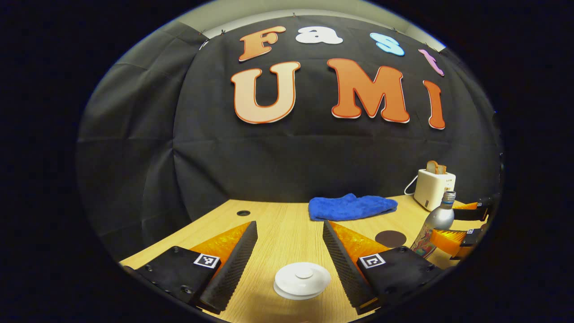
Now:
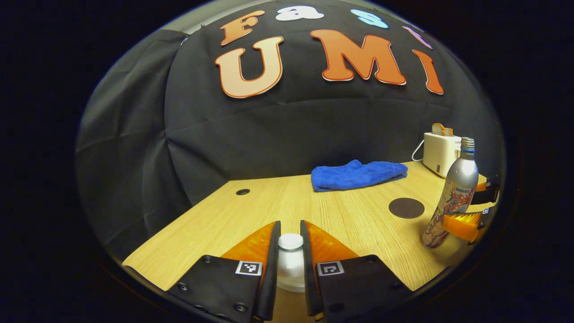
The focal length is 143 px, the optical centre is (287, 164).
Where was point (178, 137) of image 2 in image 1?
[185, 151]
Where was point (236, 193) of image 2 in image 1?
[237, 213]
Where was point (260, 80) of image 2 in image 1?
[272, 109]
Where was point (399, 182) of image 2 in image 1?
[388, 216]
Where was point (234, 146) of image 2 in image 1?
[239, 168]
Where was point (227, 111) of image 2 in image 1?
[237, 133]
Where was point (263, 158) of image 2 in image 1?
[265, 183]
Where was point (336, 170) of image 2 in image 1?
[332, 201]
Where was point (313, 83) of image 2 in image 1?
[322, 118]
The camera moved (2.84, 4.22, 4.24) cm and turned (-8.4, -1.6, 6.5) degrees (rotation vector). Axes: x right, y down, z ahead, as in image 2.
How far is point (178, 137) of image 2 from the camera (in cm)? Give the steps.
Match in image 1: (185, 151)
Lens distortion: too large to triangulate
Depth by eye ≈ 54.7 cm
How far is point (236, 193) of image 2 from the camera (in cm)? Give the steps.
Match in image 1: (237, 213)
Lens distortion: too large to triangulate
Depth by eye ≈ 51.8 cm
